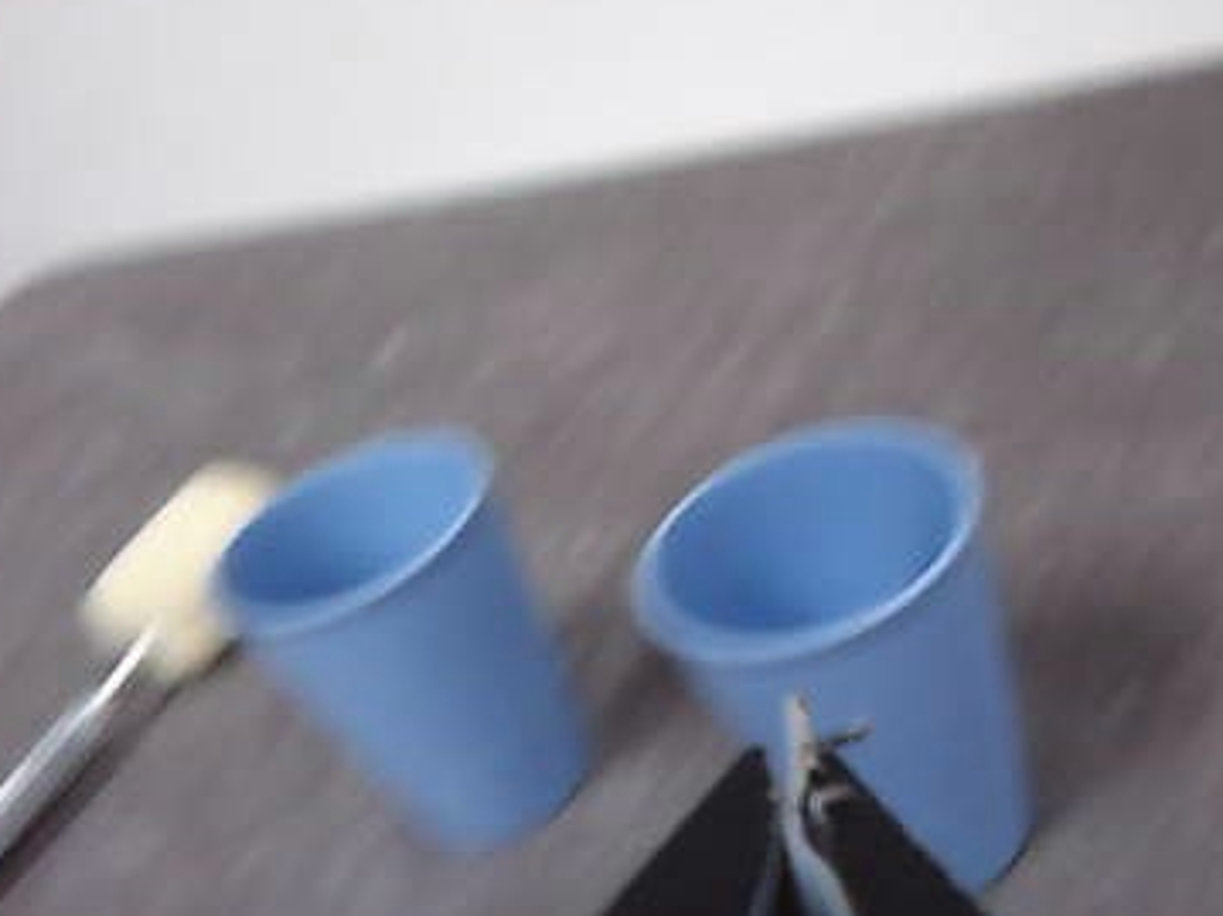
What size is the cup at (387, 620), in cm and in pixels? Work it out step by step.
Actual size ≈ 12.2 cm
Edge pixels: (334, 460), (464, 848)
Size in the image = √((464 − 334)² + (848 − 460)²) = 409 px
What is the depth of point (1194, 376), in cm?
54.0
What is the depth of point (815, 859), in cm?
10.7
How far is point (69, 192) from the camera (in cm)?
104.7
